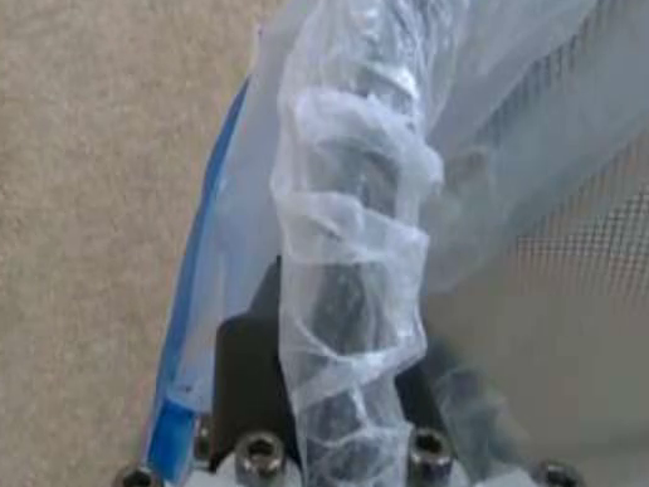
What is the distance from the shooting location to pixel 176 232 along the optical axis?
16.86 inches

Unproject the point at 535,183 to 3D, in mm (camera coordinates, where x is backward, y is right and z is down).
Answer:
(-212, 68, -14)

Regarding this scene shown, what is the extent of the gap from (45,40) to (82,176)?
0.080 metres

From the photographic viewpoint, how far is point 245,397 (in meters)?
0.119

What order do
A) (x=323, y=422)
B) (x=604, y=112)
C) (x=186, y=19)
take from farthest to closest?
(x=186, y=19)
(x=604, y=112)
(x=323, y=422)

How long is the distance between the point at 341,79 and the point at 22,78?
38.0 centimetres

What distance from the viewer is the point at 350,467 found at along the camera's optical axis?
10.5 cm

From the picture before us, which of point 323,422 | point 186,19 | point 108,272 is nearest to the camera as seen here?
point 323,422

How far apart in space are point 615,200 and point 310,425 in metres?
0.150

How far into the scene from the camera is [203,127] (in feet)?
1.473

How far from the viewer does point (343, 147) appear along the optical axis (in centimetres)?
10.7

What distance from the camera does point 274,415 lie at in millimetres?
114

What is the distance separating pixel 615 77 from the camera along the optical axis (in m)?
0.192

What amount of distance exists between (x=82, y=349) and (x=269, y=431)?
0.315 m

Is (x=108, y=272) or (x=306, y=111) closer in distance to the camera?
(x=306, y=111)

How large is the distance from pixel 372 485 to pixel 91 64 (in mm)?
394

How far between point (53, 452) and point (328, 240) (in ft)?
1.064

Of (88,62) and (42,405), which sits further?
(88,62)

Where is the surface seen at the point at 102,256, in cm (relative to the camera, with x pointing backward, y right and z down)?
(-40.7, -15.2, 0.7)

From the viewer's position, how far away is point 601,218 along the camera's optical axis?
0.219 meters

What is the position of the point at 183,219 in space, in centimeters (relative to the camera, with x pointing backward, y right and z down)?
(-43.2, -10.1, -1.2)

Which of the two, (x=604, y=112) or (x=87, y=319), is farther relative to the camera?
(x=87, y=319)

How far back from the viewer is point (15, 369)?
14.49 inches
